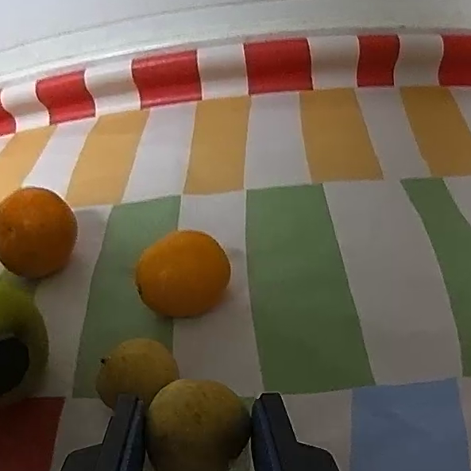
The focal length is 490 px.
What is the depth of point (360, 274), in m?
0.192
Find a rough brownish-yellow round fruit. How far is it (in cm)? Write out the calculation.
Pixel: (140, 366)
Edge pixels: (105, 403), (164, 344)
Apparent size = √((164 − 105)² + (403 − 344)²) = 83 px
Real size ≈ 2.8 cm
Distance from the camera = focal length × real size ÷ apparent size = 490 × 2.8 ÷ 83 = 16.5 cm
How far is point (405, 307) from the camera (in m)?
0.176
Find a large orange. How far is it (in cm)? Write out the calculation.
Pixel: (33, 222)
Edge pixels: (22, 275), (44, 188)
Apparent size = √((44 − 22)² + (275 − 188)²) = 90 px
Real size ≈ 4.0 cm
Distance from the camera = focal length × real size ÷ apparent size = 490 × 4.0 ÷ 90 = 21.8 cm
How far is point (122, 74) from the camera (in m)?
0.309
